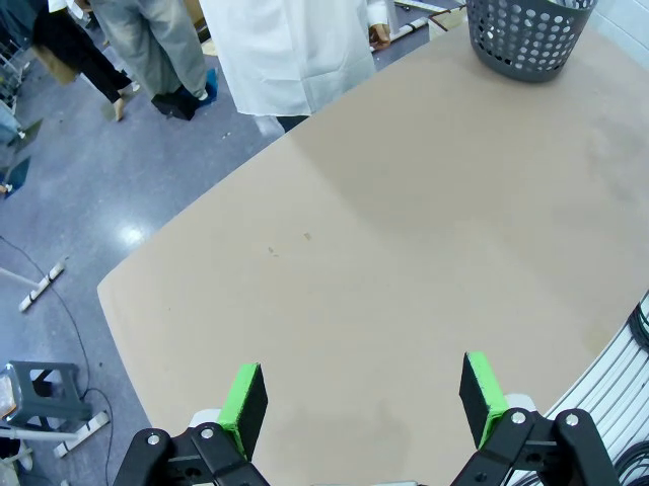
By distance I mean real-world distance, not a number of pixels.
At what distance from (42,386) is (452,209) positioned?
2140 mm

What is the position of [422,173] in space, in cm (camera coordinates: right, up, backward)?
(14.9, 11.1, -53.2)

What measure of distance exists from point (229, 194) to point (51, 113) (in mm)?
3139

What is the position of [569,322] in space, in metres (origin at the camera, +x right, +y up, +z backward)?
(0.332, -0.102, -0.410)

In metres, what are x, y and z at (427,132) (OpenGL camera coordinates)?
(0.168, 0.185, -0.556)

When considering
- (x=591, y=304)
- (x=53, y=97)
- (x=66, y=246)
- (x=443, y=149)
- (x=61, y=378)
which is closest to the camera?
(x=591, y=304)

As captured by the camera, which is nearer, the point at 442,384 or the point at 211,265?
the point at 442,384

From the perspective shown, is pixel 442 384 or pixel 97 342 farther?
pixel 97 342

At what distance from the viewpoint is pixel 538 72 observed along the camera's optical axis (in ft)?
1.70

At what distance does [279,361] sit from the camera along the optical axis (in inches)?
18.89

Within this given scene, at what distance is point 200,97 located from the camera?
1.97 metres

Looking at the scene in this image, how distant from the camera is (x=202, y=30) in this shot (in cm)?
224.6

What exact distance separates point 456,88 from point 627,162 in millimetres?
336

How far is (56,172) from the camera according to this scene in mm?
2111

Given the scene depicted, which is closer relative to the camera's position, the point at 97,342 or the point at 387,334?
the point at 387,334

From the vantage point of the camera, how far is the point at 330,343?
18.68 inches

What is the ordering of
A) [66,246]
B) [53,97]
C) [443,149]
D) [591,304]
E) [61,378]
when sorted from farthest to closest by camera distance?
[53,97]
[66,246]
[61,378]
[443,149]
[591,304]

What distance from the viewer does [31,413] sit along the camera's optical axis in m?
1.10

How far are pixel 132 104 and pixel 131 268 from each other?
6.854 feet

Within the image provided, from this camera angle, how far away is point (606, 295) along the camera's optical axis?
1.333 ft

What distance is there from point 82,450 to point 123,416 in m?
0.38

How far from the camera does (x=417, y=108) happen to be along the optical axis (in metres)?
0.58

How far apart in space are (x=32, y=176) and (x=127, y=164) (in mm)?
1145
